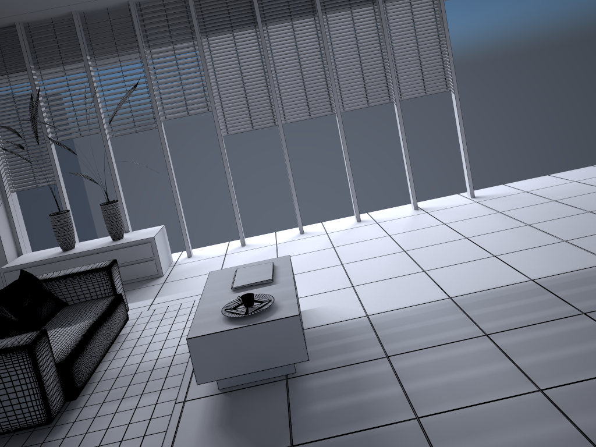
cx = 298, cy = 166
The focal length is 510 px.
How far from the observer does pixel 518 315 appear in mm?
3193

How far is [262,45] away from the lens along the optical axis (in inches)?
234

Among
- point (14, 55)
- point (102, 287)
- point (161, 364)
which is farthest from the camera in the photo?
point (14, 55)

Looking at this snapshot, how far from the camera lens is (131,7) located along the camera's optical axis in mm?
5817

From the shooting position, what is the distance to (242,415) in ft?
8.91

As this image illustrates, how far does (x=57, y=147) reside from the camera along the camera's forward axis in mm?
16895

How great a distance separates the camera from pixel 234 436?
2.55 metres

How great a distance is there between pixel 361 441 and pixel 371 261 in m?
2.47

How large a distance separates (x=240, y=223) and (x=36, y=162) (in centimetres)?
250

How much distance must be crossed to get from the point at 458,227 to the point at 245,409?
319cm

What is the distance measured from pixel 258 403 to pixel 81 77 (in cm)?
458

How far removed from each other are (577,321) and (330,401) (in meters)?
1.52

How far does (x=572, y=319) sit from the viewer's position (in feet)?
9.89

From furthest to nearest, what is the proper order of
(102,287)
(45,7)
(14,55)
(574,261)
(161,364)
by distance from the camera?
1. (14,55)
2. (45,7)
3. (102,287)
4. (574,261)
5. (161,364)

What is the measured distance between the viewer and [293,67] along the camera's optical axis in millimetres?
6137

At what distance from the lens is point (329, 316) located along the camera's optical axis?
3.73m

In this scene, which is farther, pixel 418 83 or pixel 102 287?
pixel 418 83

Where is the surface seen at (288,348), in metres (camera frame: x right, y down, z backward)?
(-0.05, 1.04, -2.91)

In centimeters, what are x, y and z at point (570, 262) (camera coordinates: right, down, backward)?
(203, 72, -382)

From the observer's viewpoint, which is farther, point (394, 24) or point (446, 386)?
point (394, 24)

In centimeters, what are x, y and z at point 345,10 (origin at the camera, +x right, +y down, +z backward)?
(56, -185, -608)

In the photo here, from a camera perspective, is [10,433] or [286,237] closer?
[10,433]

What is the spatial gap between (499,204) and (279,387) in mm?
3813
